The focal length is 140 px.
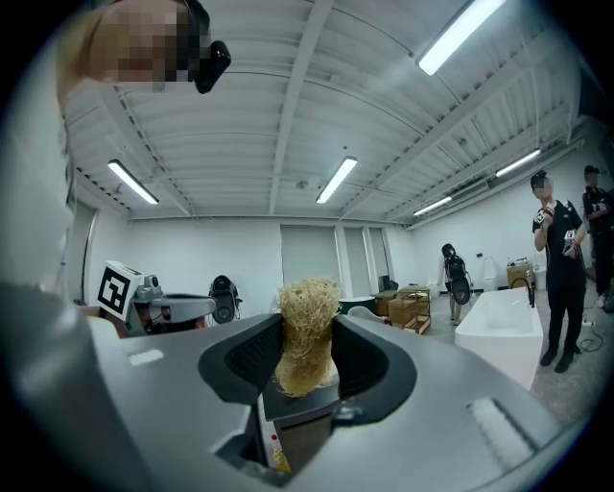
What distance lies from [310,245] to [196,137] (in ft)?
10.15

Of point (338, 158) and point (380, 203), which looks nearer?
point (338, 158)

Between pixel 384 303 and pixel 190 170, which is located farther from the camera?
pixel 384 303

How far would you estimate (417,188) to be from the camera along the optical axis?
2815 millimetres

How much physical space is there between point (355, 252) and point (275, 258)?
88.24 inches

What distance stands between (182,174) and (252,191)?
127.0 centimetres

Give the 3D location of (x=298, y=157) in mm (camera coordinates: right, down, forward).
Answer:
(-158, -1239, 1916)

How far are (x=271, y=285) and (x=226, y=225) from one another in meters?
1.74

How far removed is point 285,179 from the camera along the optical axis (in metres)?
2.35

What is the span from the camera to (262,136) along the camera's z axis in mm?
1484

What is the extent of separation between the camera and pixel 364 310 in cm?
158.5

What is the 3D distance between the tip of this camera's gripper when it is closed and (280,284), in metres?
3.23

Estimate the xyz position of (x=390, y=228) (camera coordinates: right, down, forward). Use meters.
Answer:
(2.725, -0.486, 4.477)

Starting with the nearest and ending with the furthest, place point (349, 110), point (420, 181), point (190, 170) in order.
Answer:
point (349, 110)
point (190, 170)
point (420, 181)

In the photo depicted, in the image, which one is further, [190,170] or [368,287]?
[368,287]

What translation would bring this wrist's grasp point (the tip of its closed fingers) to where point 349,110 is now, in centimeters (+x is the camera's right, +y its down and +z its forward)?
(44.7, -150.5, 113.3)

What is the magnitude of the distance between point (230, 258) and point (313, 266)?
6.367 ft

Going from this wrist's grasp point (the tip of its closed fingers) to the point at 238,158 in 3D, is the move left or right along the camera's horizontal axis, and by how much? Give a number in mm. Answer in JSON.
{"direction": "left", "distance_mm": 991}

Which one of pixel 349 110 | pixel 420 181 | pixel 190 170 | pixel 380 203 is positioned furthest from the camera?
pixel 380 203

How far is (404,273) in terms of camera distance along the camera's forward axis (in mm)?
4157

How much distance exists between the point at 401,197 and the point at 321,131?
9.073 ft

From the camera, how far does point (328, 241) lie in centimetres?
385.9

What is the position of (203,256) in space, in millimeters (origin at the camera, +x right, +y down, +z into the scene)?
(-2322, 294, 2757)

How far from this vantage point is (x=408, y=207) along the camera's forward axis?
347.5 cm

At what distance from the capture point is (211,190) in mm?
2326

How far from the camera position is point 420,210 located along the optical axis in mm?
3343

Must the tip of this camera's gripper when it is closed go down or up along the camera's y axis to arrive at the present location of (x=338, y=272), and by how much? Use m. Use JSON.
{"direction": "down", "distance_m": 0.731}
